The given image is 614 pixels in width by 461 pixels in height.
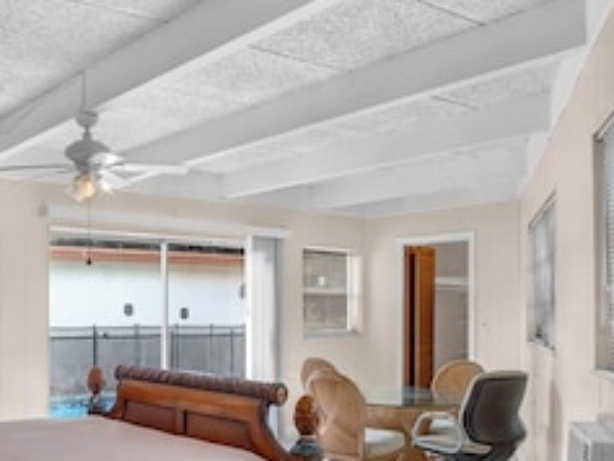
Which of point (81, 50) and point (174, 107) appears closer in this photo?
point (81, 50)

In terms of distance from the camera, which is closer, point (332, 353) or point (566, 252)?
point (566, 252)

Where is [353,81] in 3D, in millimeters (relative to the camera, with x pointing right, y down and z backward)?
(211, -769, -4252)

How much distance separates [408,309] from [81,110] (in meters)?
5.18

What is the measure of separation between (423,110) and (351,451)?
218 centimetres

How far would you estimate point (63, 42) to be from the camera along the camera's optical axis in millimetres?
3583

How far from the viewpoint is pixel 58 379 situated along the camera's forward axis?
6.18m

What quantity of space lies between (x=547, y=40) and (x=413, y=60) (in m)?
0.70

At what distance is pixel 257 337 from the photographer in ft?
24.6

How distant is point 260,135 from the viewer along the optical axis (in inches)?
190

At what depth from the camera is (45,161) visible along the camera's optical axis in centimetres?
535

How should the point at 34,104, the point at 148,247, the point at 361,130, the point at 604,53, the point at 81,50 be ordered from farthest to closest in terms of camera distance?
1. the point at 148,247
2. the point at 361,130
3. the point at 34,104
4. the point at 81,50
5. the point at 604,53

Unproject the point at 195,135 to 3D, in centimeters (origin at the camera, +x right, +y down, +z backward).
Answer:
(-82, -65, -539)

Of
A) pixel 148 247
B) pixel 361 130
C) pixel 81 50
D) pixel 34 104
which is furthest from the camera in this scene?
pixel 148 247

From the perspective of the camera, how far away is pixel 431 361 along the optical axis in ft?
29.5

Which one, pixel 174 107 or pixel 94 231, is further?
pixel 94 231

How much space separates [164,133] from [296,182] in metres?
1.46

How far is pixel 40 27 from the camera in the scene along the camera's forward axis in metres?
3.38

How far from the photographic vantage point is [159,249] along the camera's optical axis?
6855mm

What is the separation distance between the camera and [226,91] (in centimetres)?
450

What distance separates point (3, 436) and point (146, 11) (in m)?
1.89

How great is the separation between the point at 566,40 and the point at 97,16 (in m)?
1.95

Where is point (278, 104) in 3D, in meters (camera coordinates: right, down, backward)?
(-0.21, -0.74, -4.73)
